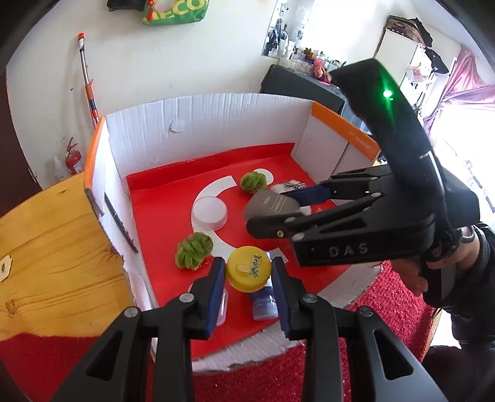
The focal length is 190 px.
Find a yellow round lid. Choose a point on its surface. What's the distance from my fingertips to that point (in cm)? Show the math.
Where the fingertips would meet: at (247, 264), depth ~ 13.1 cm
Yellow round lid: at (248, 272), depth ~ 11.1 cm
Forward = object depth - fingertip depth = 11.1 - 13.1 = -2.0 cm
Right of the fingertips ~ 0.0 cm
Down from the fingertips ~ 0.0 cm
Distance = sqrt(forward**2 + right**2 + down**2) = sqrt((-2.0)**2 + 0.0**2 + 0.0**2) = 2.0 cm
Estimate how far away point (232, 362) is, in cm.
9.5
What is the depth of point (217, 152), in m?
0.237
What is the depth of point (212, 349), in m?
0.124
